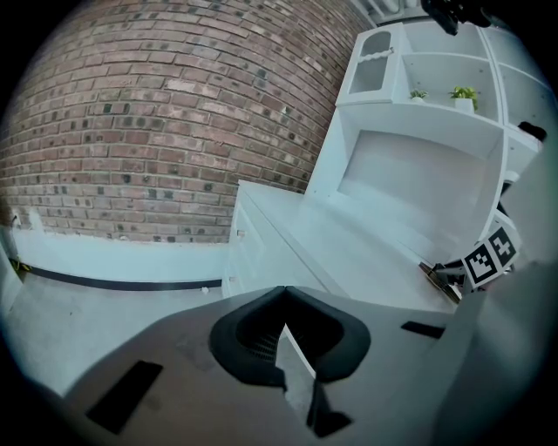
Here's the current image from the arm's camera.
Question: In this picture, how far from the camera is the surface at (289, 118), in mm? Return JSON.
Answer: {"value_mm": 553}

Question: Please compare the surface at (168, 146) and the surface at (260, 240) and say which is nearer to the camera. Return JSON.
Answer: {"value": "surface at (260, 240)"}

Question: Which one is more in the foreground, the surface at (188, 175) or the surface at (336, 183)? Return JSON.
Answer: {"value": "surface at (188, 175)"}

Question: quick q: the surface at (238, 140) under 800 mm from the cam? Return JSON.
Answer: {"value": true}

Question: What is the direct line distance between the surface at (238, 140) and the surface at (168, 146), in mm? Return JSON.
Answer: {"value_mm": 293}

